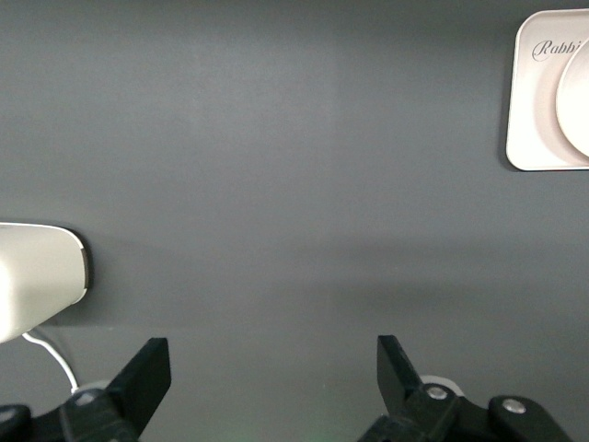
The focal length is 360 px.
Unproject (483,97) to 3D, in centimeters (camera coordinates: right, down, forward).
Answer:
(27.9, -19.1, 53.0)

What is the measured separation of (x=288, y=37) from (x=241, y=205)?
0.26 metres

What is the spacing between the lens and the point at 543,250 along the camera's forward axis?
1.879 feet

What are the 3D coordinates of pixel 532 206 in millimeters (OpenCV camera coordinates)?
(372, -29, 560)

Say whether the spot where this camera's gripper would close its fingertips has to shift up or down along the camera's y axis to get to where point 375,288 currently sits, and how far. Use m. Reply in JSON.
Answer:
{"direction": "down", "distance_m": 0.044}

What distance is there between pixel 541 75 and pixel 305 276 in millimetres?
469

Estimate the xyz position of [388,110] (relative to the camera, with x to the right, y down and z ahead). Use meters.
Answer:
(0.138, -0.174, 0.538)

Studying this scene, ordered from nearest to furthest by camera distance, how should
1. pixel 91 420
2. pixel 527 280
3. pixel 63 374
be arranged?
1. pixel 91 420
2. pixel 527 280
3. pixel 63 374

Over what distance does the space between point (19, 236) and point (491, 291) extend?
73.6 centimetres

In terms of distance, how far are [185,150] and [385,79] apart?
1.061ft

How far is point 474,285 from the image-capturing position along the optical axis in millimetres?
588

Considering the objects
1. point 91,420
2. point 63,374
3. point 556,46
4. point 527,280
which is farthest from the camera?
point 63,374

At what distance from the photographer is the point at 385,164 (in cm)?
55.4

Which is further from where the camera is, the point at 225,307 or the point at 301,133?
the point at 225,307

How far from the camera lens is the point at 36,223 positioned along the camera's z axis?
1.926 feet

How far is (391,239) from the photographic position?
576 millimetres

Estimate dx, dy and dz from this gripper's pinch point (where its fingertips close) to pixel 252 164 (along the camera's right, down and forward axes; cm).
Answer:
(-6.0, -15.7, 39.5)

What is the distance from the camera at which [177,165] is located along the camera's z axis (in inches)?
22.17

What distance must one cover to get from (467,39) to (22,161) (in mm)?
713

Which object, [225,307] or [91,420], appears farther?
[225,307]

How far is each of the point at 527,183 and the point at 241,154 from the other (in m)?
0.45

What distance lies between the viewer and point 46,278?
495 mm

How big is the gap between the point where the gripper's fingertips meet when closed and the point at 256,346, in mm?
484

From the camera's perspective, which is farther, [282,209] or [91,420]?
[282,209]

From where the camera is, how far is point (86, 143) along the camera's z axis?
22.04 inches

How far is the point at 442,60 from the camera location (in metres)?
0.52

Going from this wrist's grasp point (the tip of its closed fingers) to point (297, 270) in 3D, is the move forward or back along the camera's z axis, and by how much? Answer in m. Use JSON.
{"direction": "forward", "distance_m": 0.427}
